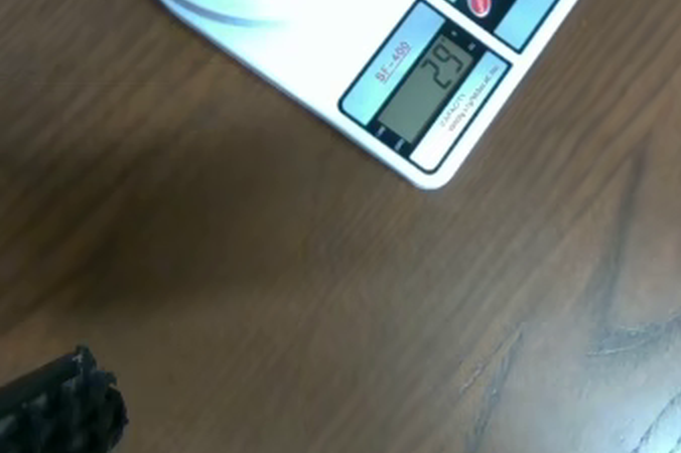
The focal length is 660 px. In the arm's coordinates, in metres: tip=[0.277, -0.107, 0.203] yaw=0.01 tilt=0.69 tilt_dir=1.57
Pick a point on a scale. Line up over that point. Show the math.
Scale: at (397, 31)
Going straight down, the gripper lands at: (424, 350)
Offset right in the image ≈ -0.014 m
Offset up in the image ≈ 0.145 m
Image right, in the arm's axes = (cos(yaw), sin(yaw)) = (cos(0.01), sin(0.01)) = (1.000, 0.010)
Image up, in the arm's axes = (-sin(yaw), cos(yaw)) = (-0.010, 1.000)
Move = offset right × image right + offset up × image up = -0.014 × (1.000, 0.010) + 0.145 × (-0.010, 1.000) = (-0.015, 0.145) m
Goal = tip + move = (0.277, -0.107) + (-0.015, 0.145) = (0.262, 0.038) m
Length of the move = √((-0.015)² + 0.145²) = 0.146 m
Lined up to begin with (within 0.02 m)? 0.146 ≥ 0.02, so no
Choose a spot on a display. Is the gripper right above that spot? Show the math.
Display: at (430, 85)
Going straight down, the gripper lands at: (424, 350)
Offset right in the image ≈ 0.001 m
Offset up in the image ≈ 0.120 m
Image right, in the arm's axes = (cos(yaw), sin(yaw)) = (cos(0.01), sin(0.01)) = (1.000, 0.010)
Image up, in the arm's axes = (-sin(yaw), cos(yaw)) = (-0.010, 1.000)
Move = offset right × image right + offset up × image up = 0.001 × (1.000, 0.010) + 0.120 × (-0.010, 1.000) = (0.000, 0.120) m
Goal = tip + move = (0.277, -0.107) + (0.000, 0.120) = (0.277, 0.013) m
Length of the move = √(0.000² + 0.120²) = 0.120 m
Lined up (within 0.02 m)? 0.120 ≥ 0.02, so no
